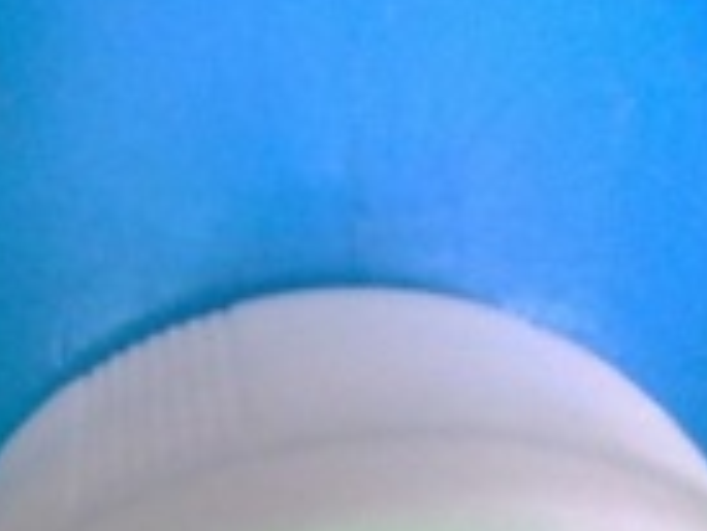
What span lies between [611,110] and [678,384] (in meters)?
0.019

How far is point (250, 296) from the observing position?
0.238ft

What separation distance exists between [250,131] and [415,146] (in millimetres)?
11

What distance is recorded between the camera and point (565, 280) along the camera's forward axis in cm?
7.7

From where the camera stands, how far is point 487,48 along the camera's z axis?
0.076 meters

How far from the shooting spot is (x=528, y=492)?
57 millimetres

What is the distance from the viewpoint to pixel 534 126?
0.077 meters

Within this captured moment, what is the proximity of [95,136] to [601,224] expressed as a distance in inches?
1.33

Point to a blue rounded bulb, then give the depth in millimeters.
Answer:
(291,79), 72 millimeters

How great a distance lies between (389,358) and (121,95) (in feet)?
0.079

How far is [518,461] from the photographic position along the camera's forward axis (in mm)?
59

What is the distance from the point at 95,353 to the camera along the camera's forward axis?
2.82 inches

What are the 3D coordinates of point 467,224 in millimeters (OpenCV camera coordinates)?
(7, -3, 75)

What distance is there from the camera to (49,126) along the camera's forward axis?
0.072 meters

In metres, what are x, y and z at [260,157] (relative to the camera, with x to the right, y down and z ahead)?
(-0.006, -0.007, 0.072)
